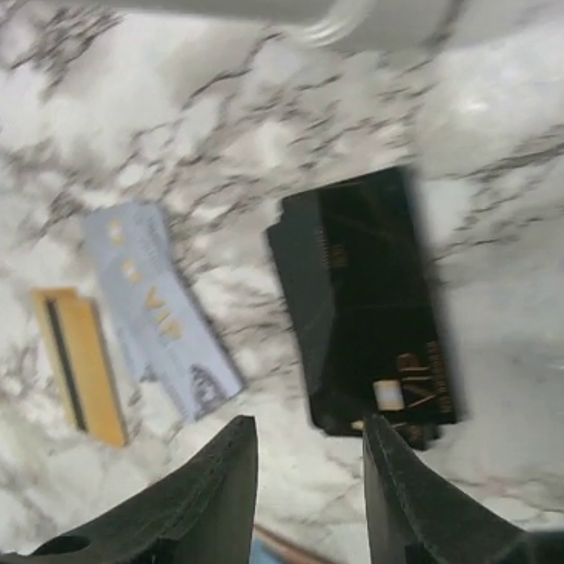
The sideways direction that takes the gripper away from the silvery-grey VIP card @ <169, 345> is right.
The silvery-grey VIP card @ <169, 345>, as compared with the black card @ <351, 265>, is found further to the left in the image.
